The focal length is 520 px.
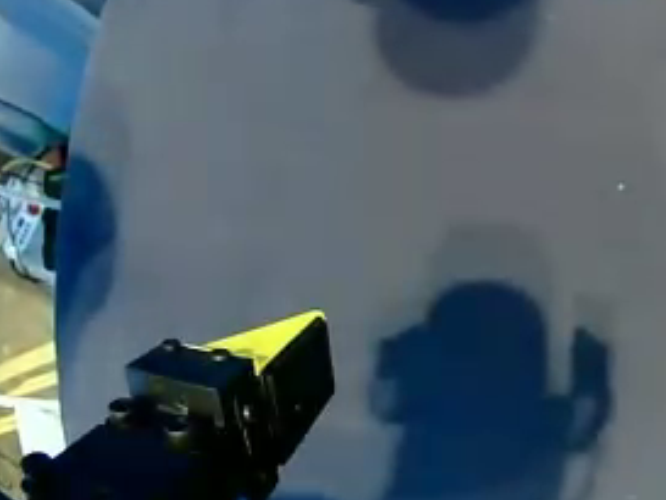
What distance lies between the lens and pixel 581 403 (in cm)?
25.7

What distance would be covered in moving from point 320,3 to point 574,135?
18.5cm

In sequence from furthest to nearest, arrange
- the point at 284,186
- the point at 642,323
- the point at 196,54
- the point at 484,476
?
the point at 196,54 → the point at 284,186 → the point at 484,476 → the point at 642,323

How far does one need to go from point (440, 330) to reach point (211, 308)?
146 mm

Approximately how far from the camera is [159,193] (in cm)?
34.4

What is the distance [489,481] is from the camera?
10.73 inches

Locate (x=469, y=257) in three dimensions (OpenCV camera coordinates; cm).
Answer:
(7.5, 0.5, 27.7)

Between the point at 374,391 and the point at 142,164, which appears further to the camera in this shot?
the point at 142,164

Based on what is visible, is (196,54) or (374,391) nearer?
(374,391)

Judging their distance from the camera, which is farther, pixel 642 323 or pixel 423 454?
pixel 423 454

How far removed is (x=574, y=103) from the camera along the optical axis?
10.22 inches

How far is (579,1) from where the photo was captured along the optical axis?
0.26 m

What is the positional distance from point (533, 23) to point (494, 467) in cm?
26.8

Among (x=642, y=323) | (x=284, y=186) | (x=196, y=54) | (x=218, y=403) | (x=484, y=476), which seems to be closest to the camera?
(x=218, y=403)

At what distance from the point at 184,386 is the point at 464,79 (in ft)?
0.83

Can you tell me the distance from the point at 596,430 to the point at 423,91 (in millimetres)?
224

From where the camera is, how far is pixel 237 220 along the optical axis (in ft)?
1.06

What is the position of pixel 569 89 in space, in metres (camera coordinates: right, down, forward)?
(0.134, -0.092, 0.261)

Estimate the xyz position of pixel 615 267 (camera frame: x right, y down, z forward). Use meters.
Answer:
(0.152, 0.014, 0.251)

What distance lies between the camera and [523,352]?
267mm

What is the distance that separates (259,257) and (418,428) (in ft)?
0.45

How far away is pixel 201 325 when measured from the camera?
33.0cm

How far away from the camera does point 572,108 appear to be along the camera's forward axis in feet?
0.85
